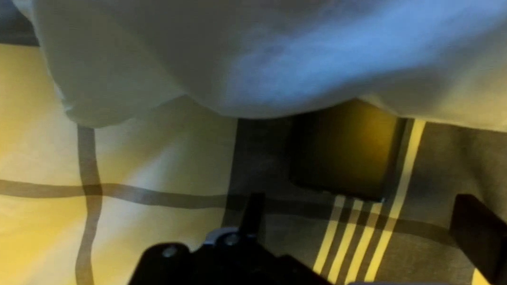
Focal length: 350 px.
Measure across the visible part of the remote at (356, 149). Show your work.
Actual span ≈ 6.0 cm
Edge pixels: (289, 134), (403, 160)
Apparent span = √((403 − 289)² + (160 − 134)²) = 117 px
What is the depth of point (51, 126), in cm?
17.9
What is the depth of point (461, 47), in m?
0.087
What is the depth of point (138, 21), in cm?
9.5
